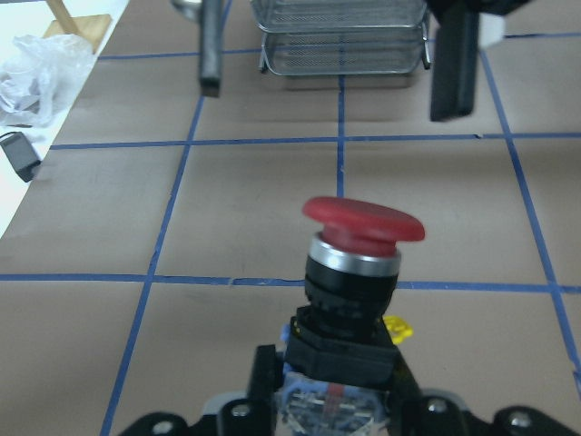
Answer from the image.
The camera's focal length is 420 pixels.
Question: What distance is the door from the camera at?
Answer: The camera can't see the door from here.

Question: Find a button. Give the pixel, then the depth in centimeters.
Answer: [364, 222], 12.3 cm

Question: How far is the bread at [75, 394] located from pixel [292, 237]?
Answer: I'd need a view that shows the bread, and this one doesn't.

